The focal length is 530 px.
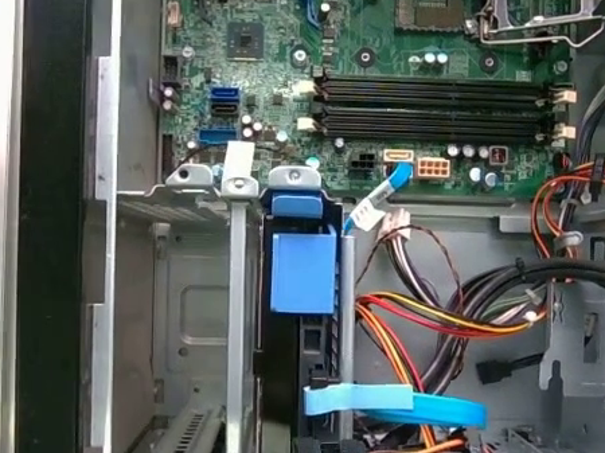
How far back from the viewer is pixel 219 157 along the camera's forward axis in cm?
31.4

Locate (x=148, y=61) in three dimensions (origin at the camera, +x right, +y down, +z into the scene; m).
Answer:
(-0.084, -0.090, 0.294)

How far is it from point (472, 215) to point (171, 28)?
0.699ft

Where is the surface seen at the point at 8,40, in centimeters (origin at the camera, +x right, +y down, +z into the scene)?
(-18.3, -11.5, 33.4)

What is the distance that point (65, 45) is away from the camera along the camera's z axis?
6.29 inches

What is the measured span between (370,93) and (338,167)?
4.7 centimetres

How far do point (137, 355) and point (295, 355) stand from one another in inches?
5.25

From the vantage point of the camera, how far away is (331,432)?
0.18 m

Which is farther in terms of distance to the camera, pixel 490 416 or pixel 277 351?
pixel 490 416

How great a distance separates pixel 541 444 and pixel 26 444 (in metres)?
0.29

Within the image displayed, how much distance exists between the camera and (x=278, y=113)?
1.044ft

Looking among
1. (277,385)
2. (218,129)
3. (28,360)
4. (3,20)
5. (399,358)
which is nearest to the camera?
(28,360)

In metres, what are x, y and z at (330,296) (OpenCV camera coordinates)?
(0.009, 0.023, 0.174)

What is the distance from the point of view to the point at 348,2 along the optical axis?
32.5 centimetres

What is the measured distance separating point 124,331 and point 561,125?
26.4 cm

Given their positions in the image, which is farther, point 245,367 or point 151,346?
point 151,346

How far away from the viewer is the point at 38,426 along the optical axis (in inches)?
6.01

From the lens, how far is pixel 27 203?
15.6 cm

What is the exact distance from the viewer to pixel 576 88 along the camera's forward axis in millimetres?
336

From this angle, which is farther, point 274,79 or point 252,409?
point 274,79

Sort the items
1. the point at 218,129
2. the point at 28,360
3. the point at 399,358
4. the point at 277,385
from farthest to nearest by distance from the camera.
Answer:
1. the point at 218,129
2. the point at 399,358
3. the point at 277,385
4. the point at 28,360

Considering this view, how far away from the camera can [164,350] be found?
1.052ft

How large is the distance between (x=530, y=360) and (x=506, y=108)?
0.15 metres
